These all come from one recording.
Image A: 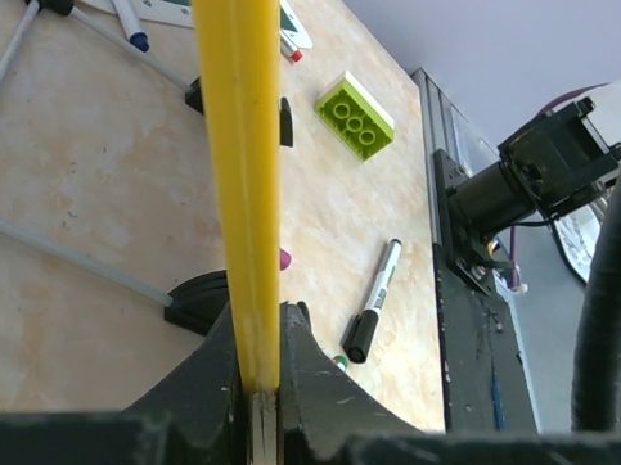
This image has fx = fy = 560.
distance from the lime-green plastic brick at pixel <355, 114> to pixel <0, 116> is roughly 12.0 inches
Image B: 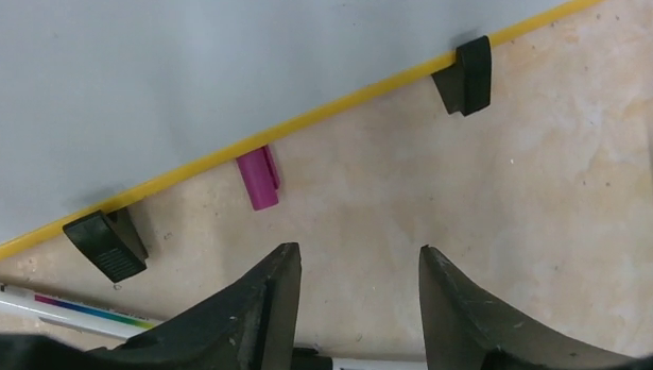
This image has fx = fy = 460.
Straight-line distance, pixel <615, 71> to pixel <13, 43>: 9.6 inches.
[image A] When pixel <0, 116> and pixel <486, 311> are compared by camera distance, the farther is pixel <486, 311>.
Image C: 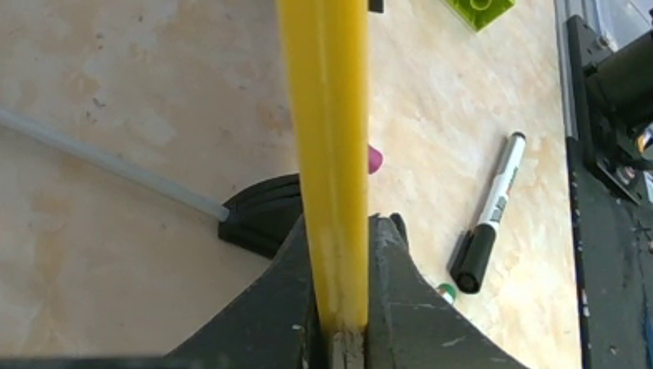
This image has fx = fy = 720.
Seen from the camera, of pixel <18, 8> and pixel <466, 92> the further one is pixel <466, 92>.
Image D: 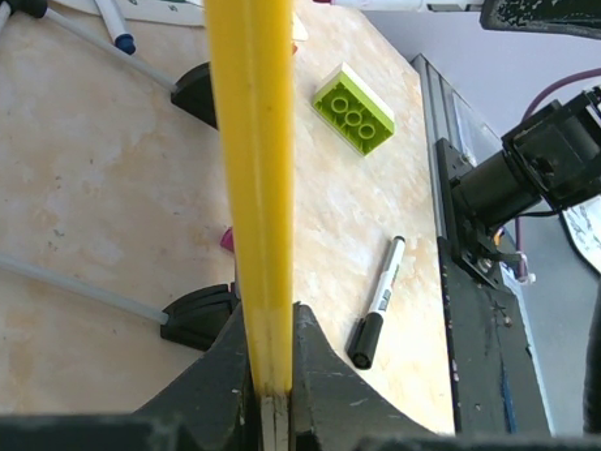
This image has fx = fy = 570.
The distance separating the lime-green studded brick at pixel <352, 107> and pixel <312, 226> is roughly 5.8 inches.
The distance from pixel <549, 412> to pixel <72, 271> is 16.1 inches.
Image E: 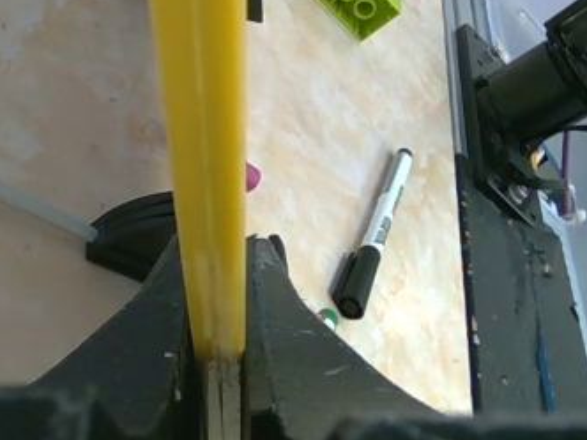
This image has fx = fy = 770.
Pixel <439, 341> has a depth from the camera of 15.1 inches.
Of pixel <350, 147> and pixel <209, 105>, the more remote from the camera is pixel <350, 147>.
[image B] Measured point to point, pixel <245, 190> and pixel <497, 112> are 4.7 inches apart.
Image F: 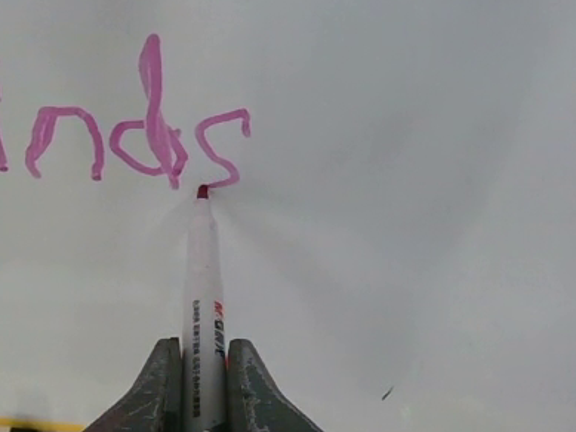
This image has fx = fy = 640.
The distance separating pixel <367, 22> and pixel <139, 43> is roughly 2.1 inches.
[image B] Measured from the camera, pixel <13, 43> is 5.7 inches away.
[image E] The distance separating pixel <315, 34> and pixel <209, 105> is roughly 15.3 inches.
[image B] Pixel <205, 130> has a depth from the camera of 6.4 inches.
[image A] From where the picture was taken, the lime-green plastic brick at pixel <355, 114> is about 18.7 inches away.
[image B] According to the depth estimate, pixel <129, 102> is 5.9 inches from the camera.
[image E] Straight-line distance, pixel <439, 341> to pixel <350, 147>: 4.2 inches.
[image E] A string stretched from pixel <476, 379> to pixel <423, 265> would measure 2.4 inches.
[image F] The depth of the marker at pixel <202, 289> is 5.8 inches.
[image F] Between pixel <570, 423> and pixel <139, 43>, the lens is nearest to pixel <139, 43>.
